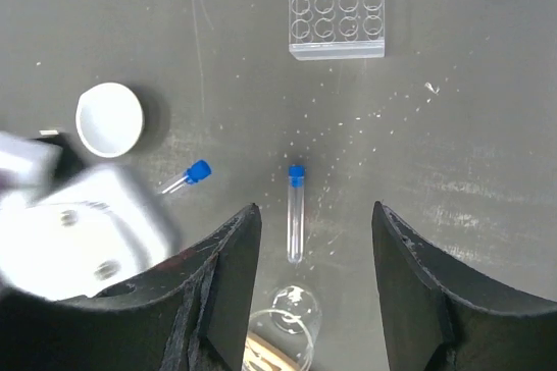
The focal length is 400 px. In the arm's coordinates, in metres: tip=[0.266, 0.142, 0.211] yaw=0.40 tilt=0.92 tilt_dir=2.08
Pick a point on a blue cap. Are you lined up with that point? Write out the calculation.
Blue cap: pixel (198, 171)
Going straight down, the gripper lands at: (352, 192)
Gap right in the image ≈ -0.101 m
Gap up in the image ≈ 0.016 m
Image right, in the arm's axes = (cos(yaw), sin(yaw)) = (cos(0.40), sin(0.40)) = (0.921, 0.389)
Image up, in the arm's axes = (-sin(yaw), cos(yaw)) = (-0.389, 0.921)
Move = gap right * image right + gap up * image up = -0.101 * (0.921, 0.389) + 0.016 * (-0.389, 0.921) = (-0.099, -0.025) m
Target = tip + move = (0.266, 0.142) + (-0.099, -0.025) = (0.167, 0.117) m
Length of the move = sqrt((-0.099)^2 + (-0.025)^2) = 0.102 m
Lined up (within 0.02 m)? 0.102 >= 0.02, so no
